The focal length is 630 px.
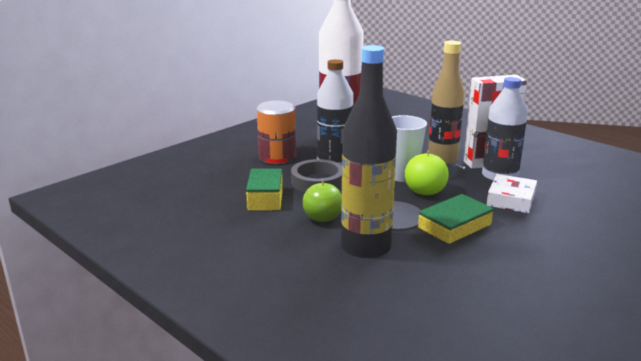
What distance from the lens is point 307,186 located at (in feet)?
3.687

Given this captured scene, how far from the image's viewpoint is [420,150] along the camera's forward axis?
3.774 feet

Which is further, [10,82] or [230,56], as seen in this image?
[230,56]

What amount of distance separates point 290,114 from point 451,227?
1.341 feet

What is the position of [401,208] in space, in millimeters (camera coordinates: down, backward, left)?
(46, -1066, -137)

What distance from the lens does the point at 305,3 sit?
1595 millimetres

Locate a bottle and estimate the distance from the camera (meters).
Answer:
(333, 112), 1.171 meters

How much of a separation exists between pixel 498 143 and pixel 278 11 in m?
0.672

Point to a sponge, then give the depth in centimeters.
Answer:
(455,218), 97.9 centimeters

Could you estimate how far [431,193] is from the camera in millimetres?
1100

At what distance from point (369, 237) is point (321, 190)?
0.130 m

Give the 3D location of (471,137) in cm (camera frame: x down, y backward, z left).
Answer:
(-8.1, -121.1, -28.8)

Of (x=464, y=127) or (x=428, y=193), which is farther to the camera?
(x=464, y=127)

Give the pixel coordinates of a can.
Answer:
(276,132)

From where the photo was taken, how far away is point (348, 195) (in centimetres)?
90.3

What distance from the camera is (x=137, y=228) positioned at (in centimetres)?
101.2

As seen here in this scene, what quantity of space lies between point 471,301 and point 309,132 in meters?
0.664

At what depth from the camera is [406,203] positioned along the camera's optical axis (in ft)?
3.553

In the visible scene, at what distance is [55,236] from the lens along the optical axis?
100.5 cm

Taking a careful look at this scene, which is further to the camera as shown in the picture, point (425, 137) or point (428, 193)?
point (425, 137)
